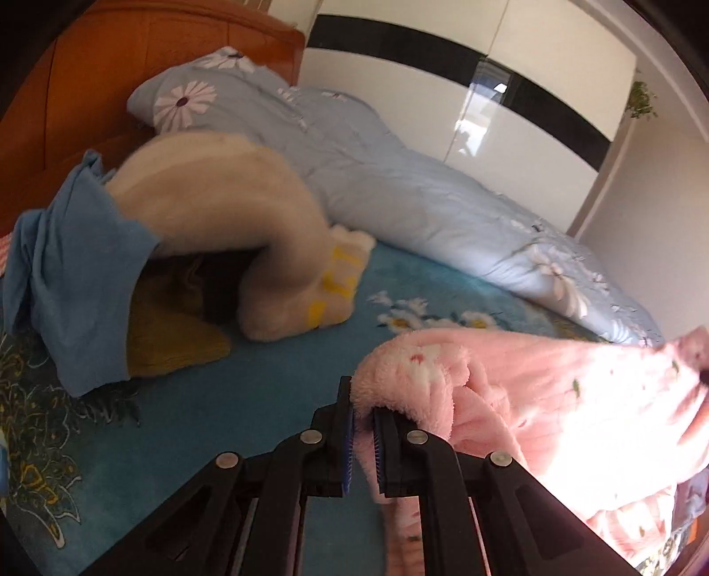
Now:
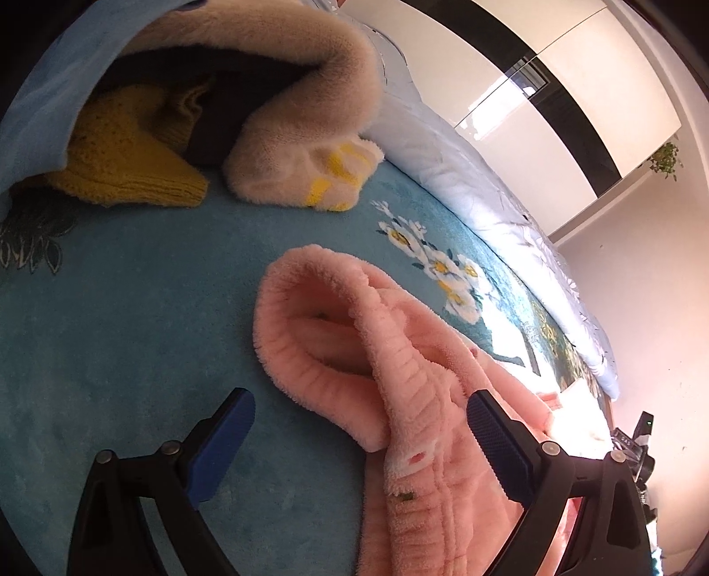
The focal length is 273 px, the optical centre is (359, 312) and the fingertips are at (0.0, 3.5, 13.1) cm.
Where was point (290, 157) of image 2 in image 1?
[282, 308]
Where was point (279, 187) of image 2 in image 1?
[283, 328]
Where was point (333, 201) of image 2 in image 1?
[330, 319]
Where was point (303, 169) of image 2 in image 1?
[297, 306]
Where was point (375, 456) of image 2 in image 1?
[389, 514]
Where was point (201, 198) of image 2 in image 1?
[228, 351]
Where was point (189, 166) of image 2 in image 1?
[210, 326]
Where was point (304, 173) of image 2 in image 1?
[299, 308]
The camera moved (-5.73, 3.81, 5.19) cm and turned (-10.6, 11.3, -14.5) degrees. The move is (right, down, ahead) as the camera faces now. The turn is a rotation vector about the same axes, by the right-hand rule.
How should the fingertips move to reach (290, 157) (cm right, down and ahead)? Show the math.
Match in image 1: (282, 308)
Lens distortion: too large to triangulate
Depth ≈ 15.5 cm
Right of the camera ≈ -4.6 cm
Down from the camera ≈ -10.3 cm
Offset = (right, down, depth) − fingertips = (-4.6, -10.3, 15.5) − (0.0, 3.5, 13.1) = (-4.6, -13.8, 2.4) cm
Between the fingers? no
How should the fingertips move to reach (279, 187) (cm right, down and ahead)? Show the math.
Match in image 1: (283, 328)
Lens distortion: too large to triangulate
Depth ≈ 18.4 cm
Right of the camera ≈ -6.0 cm
Down from the camera ≈ -9.5 cm
Offset = (right, down, depth) − fingertips = (-6.0, -9.5, 18.4) − (0.0, 3.5, 13.1) = (-6.0, -13.0, 5.3) cm
Between the fingers? no
